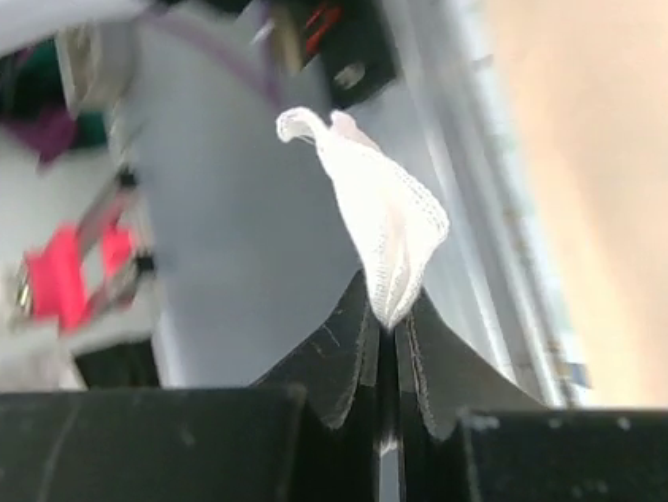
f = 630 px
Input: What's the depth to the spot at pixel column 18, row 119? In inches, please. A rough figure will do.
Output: approx. 72 in
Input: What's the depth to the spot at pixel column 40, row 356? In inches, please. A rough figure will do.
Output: approx. 46 in
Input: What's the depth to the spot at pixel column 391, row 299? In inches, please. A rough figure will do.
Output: approx. 5 in
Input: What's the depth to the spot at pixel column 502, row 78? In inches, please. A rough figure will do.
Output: approx. 12 in
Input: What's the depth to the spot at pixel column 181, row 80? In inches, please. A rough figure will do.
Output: approx. 25 in
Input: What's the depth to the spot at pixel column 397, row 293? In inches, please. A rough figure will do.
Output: approx. 5 in
